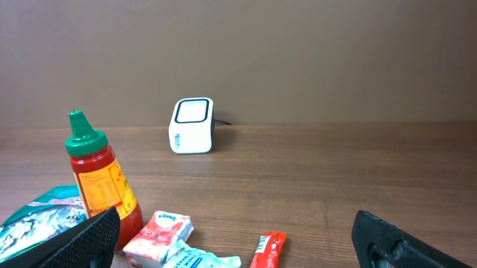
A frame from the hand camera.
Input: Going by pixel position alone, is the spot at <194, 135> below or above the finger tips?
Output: Above
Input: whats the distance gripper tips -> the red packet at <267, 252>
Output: 20.8 centimeters
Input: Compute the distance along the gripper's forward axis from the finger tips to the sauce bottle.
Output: 14.5 centimeters
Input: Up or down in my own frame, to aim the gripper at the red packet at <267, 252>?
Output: Down
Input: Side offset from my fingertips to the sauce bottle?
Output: Left by 14.8 centimeters
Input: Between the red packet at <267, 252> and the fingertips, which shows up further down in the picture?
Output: The red packet at <267, 252>
